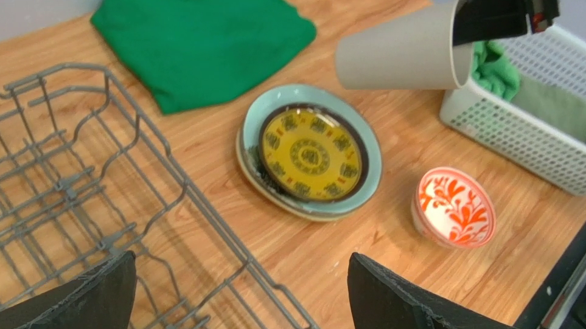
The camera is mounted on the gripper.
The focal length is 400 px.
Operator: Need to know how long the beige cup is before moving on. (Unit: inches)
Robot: 4.9 inches.
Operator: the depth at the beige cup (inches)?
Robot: 15.8 inches.
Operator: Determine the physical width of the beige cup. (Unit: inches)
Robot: 2.8 inches.
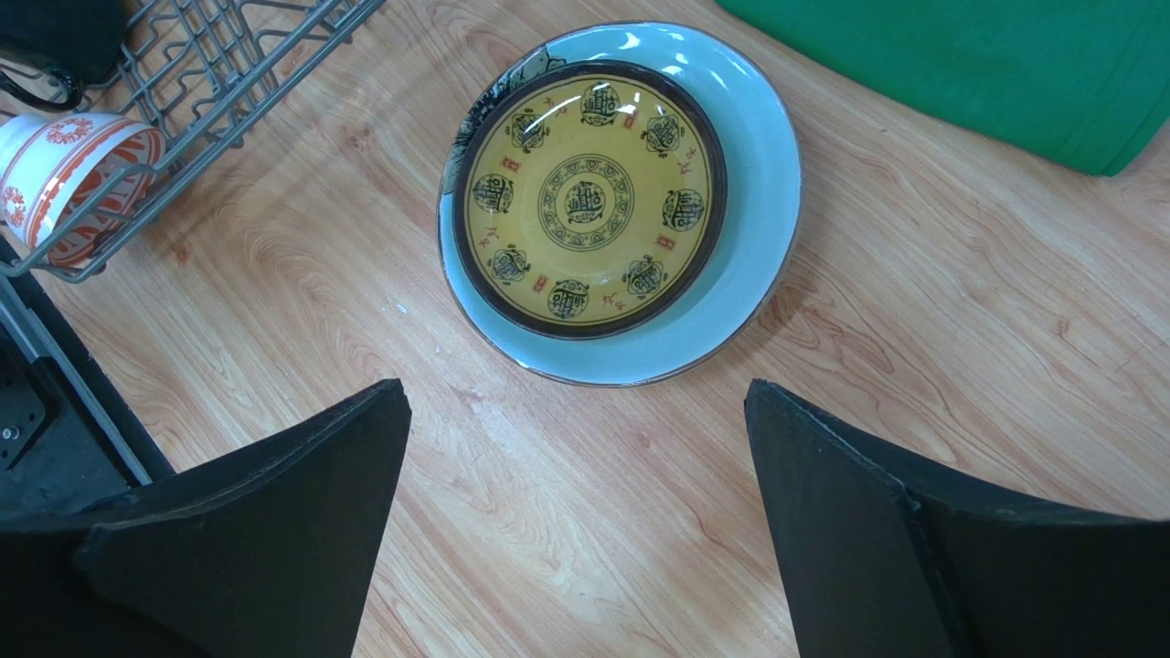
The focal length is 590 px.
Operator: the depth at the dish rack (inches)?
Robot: 17.6 inches.
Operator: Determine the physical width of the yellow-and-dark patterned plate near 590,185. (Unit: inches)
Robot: 5.9 inches.
